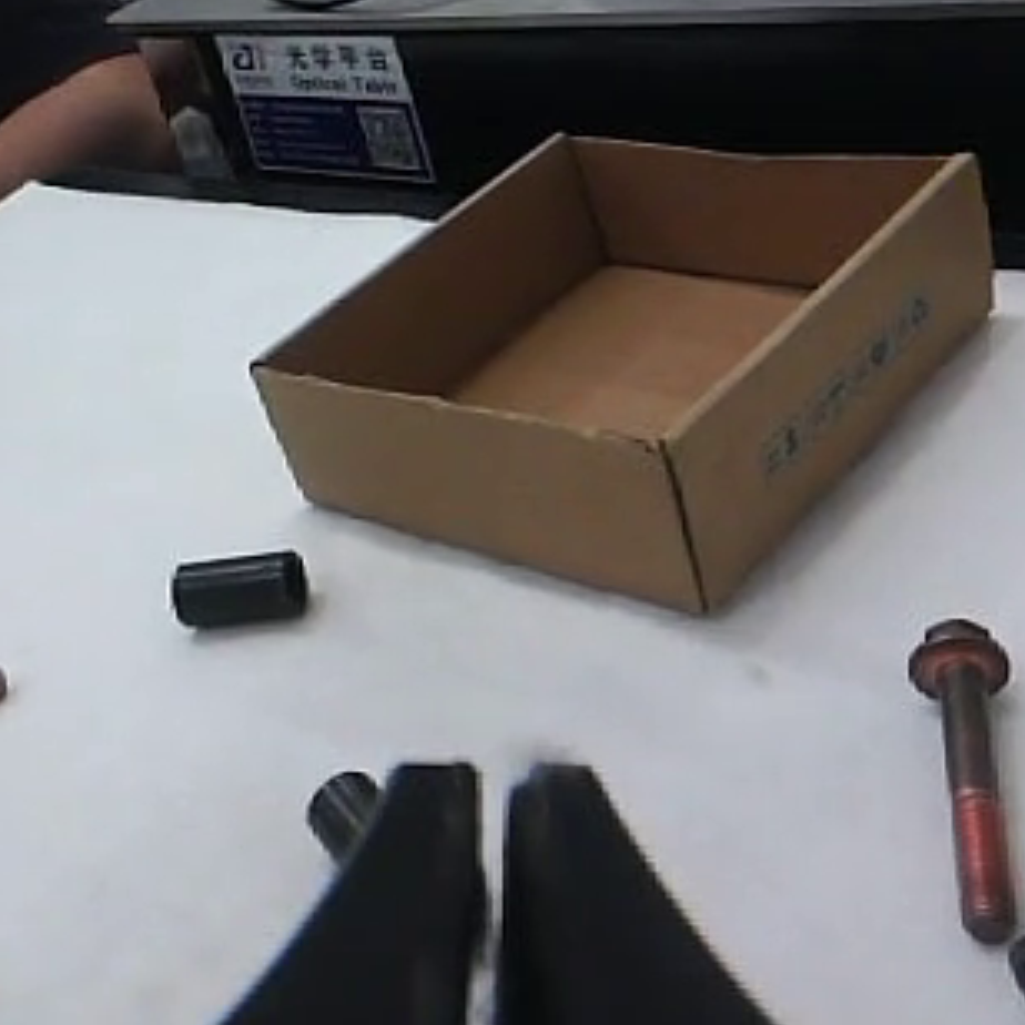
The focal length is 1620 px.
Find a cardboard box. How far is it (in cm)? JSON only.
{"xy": [623, 367], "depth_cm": 48.6}
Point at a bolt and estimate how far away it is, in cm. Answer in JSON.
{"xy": [963, 667], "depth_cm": 33.7}
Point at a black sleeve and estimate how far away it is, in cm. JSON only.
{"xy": [24, 1], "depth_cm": 88.8}
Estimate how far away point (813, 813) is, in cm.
33.0
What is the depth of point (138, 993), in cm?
33.8
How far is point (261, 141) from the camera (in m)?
0.74
